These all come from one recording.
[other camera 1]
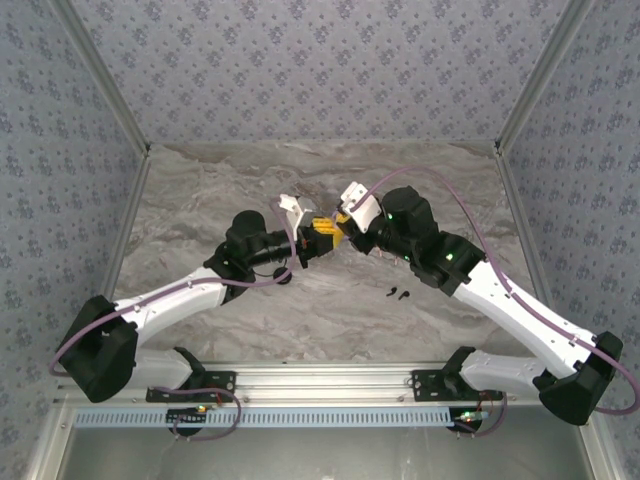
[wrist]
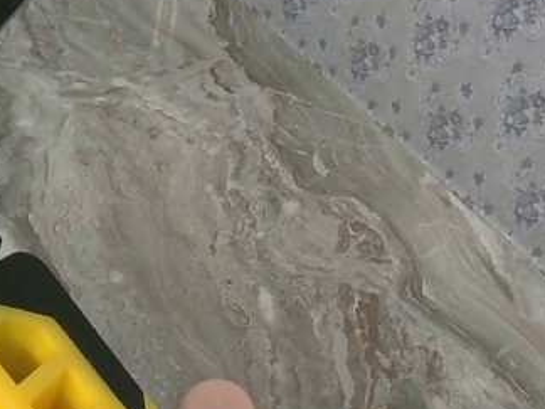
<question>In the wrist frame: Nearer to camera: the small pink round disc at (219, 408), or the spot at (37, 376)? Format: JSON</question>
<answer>{"result": "spot at (37, 376)"}</answer>
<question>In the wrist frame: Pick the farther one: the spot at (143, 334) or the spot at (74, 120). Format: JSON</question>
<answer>{"result": "spot at (74, 120)"}</answer>
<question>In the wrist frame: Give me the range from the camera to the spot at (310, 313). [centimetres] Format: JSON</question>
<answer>{"result_cm": 50.4}</answer>
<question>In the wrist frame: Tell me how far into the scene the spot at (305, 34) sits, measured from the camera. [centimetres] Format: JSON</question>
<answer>{"result_cm": 76.8}</answer>
